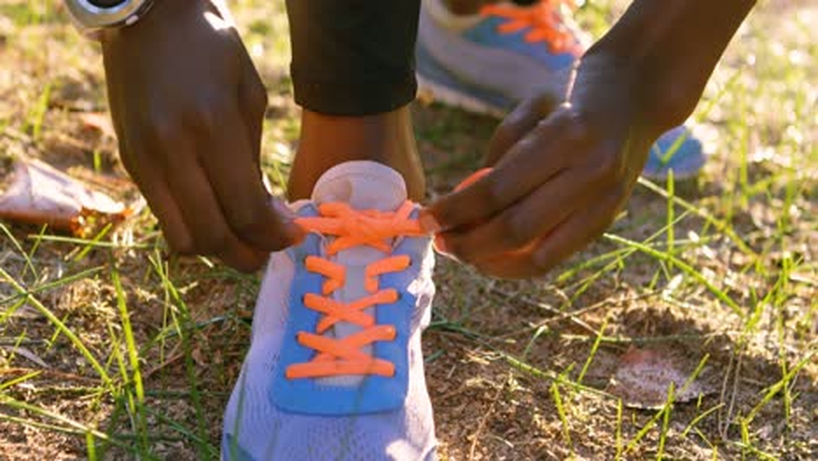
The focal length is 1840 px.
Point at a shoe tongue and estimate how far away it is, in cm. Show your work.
Pixel: (357, 257)
Opposite edges: (343, 385), (364, 161)
Apparent span = √((364 - 343)² + (385 - 161)²) = 225 px
Actual span ≈ 14.5 cm
Depth = focal length × actual span / apparent span = 1840 × 14.5 / 225 = 118.6 cm
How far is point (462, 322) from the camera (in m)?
1.300
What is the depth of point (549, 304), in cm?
134.0
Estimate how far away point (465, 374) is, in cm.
123.4
